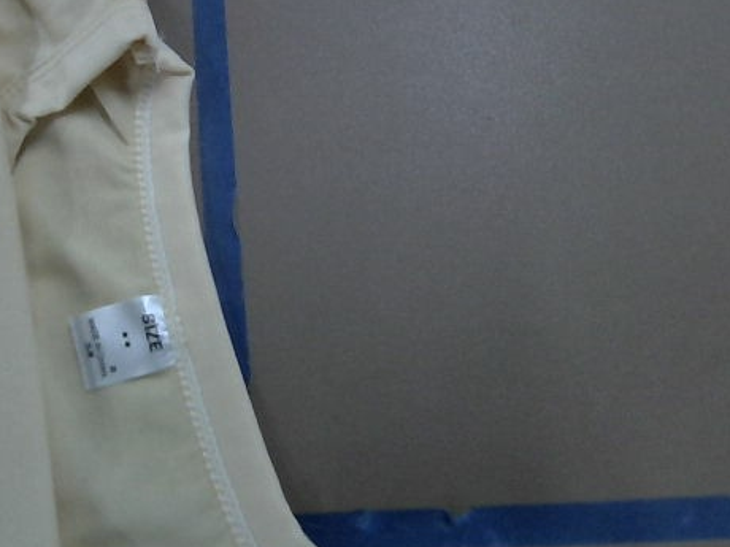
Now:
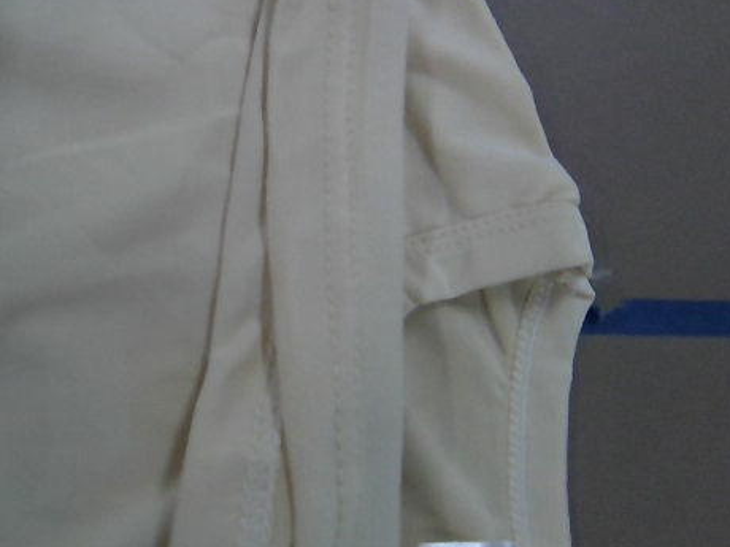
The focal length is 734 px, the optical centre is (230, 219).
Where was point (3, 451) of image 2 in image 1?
out of view
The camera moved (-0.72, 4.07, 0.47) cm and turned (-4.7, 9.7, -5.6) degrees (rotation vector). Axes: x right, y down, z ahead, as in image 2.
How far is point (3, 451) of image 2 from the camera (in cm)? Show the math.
Match in image 1: out of view, so can't triangulate
Estimated depth ≈ 16.6 cm
